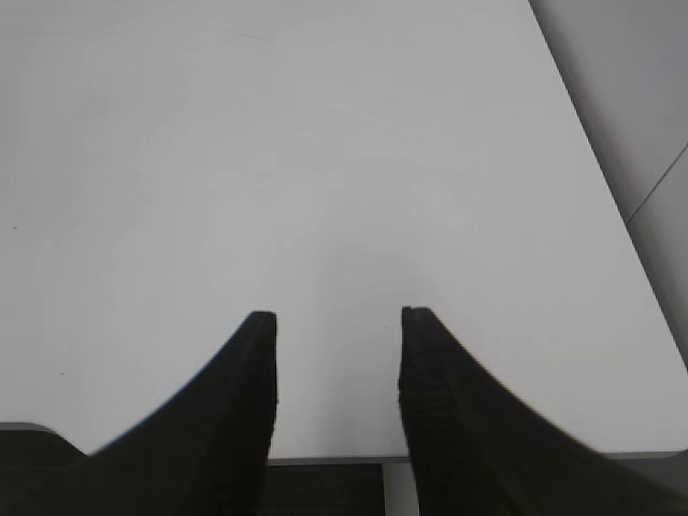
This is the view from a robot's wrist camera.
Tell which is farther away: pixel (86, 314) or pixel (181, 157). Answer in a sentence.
Pixel (181, 157) is deeper.
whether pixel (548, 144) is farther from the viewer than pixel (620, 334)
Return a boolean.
True
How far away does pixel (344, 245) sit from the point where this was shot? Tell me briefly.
16.8 inches from the camera.
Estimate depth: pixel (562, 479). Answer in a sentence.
I'd say 2.4 inches.
